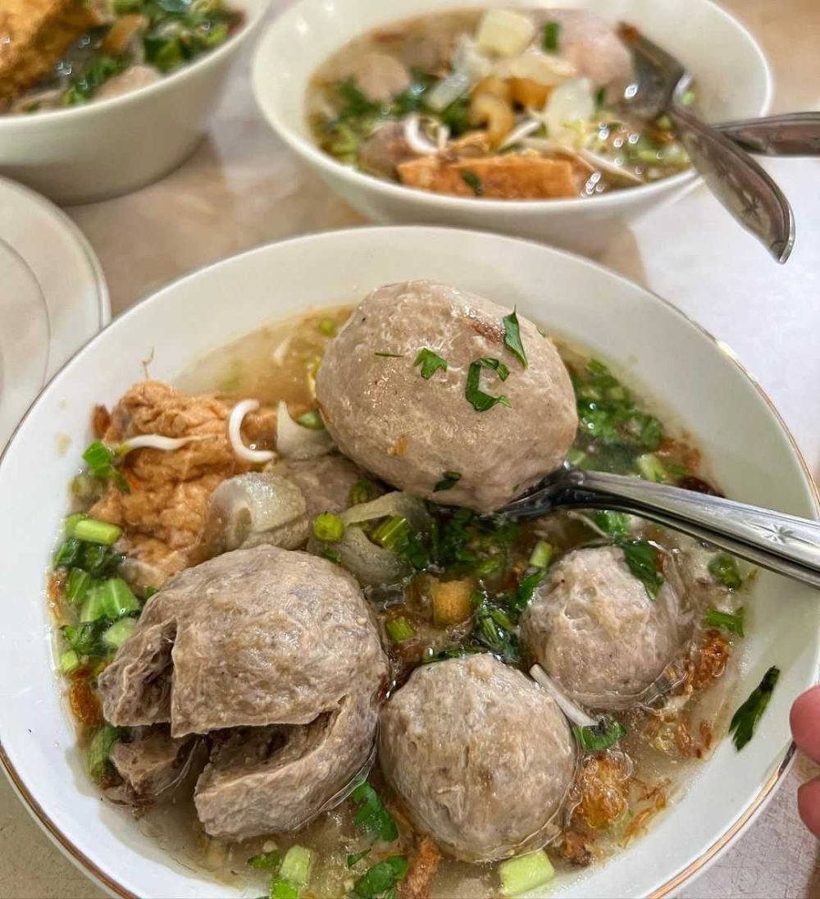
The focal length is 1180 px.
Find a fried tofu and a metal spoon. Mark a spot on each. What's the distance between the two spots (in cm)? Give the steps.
Fried tofu: pixel (493, 176), depth ~ 40.7 cm
Metal spoon: pixel (708, 147), depth ~ 39.1 cm
Offset in the image plane ~ 7.0 cm
Depth offset = 40.7 - 39.1 = 1.6 cm
Straight-line distance = sqrt(offset in the image plane**2 + depth offset**2) = sqrt(7.0**2 + 1.6**2) = 7.2 cm
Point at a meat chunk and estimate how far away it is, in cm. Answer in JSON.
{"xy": [257, 683], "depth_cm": 27.5}
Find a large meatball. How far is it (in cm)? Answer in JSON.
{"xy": [439, 401], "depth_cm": 30.3}
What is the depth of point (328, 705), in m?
0.281
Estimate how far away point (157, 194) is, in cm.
46.2
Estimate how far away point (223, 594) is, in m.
0.284
